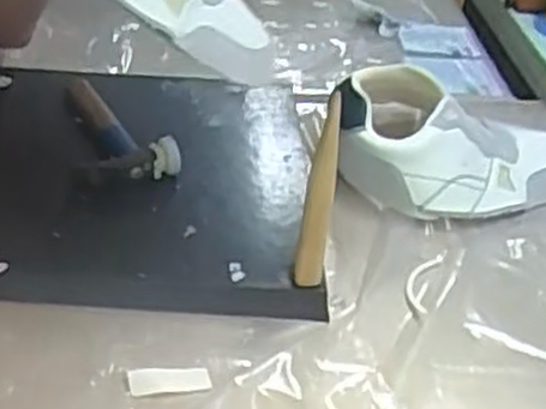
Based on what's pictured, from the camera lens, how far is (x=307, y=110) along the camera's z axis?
0.864 metres

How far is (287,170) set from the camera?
2.415ft

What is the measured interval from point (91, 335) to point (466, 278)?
0.955 ft

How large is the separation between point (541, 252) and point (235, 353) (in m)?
0.279

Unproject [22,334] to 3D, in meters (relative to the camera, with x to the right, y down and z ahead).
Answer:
(-0.176, 0.091, 0.590)

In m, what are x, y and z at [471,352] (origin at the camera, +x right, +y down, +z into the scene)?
(0.134, 0.102, 0.626)

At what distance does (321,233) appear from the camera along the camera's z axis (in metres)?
0.591

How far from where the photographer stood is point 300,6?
102.8 cm

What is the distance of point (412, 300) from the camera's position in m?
0.659

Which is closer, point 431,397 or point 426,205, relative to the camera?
point 431,397

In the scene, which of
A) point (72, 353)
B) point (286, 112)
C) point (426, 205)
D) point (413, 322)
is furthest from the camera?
point (286, 112)

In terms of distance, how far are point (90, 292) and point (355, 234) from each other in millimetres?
231

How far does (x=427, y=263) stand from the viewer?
69.7 cm

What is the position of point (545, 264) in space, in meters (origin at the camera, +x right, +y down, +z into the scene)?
(0.208, 0.047, 0.714)

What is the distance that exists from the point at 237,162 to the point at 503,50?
461mm

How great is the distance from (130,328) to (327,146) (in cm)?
18.4

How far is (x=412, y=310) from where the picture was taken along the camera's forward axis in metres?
0.650

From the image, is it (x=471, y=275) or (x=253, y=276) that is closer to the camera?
(x=253, y=276)

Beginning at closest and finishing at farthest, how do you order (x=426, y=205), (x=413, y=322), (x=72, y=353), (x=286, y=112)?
(x=72, y=353)
(x=413, y=322)
(x=426, y=205)
(x=286, y=112)

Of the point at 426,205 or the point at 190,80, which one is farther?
the point at 190,80

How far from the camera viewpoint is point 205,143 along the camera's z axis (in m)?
0.774

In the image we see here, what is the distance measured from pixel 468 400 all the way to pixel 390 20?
531 mm

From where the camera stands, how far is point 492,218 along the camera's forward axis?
748 mm
